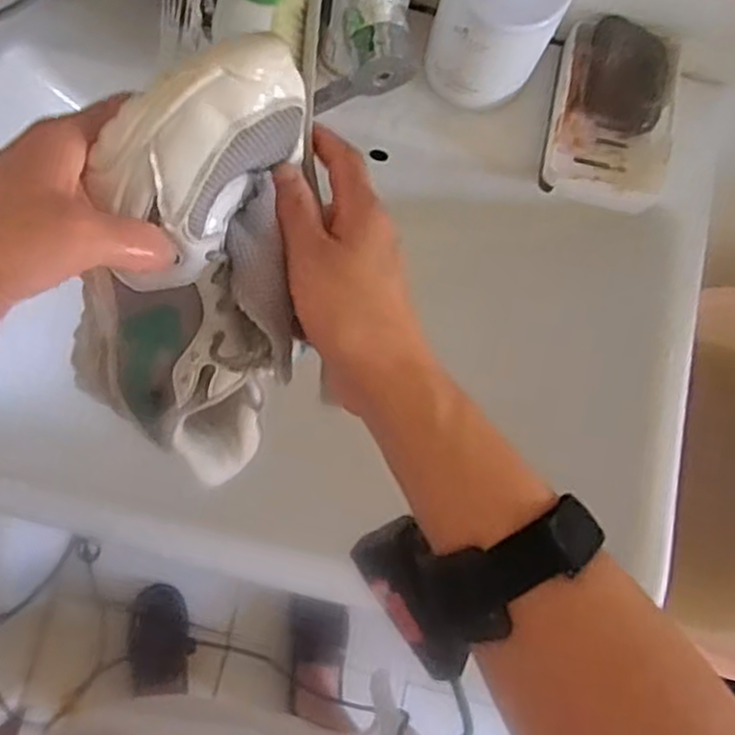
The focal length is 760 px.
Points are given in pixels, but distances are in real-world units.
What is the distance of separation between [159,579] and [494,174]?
94.4cm

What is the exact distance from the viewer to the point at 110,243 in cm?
29.6

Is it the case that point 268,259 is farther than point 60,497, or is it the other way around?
point 60,497

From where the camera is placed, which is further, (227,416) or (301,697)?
(301,697)

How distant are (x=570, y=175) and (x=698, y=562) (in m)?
0.546

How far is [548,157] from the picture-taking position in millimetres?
570

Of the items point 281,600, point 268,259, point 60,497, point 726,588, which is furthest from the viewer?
point 281,600

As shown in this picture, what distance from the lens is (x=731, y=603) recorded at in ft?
2.912

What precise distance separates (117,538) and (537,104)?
946 millimetres

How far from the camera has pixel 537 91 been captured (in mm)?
580

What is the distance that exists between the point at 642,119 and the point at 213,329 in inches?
14.69

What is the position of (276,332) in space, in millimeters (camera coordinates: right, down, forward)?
(-44, -17, 368)

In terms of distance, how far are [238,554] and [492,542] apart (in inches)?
40.75

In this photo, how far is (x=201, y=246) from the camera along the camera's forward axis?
1.111 feet

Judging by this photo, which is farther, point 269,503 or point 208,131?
point 269,503

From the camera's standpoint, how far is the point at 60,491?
114.9 centimetres

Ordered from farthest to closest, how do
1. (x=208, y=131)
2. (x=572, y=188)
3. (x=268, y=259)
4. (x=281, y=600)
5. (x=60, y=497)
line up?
(x=281, y=600), (x=60, y=497), (x=572, y=188), (x=268, y=259), (x=208, y=131)

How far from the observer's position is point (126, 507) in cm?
120.9

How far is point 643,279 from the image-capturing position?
0.584 metres

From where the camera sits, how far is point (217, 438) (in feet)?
1.539

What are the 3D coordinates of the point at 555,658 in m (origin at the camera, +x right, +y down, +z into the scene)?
(0.075, 0.117, 0.327)

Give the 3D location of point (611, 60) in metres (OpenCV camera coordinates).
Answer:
(0.179, -0.227, 0.570)

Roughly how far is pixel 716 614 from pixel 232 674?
73.8 cm
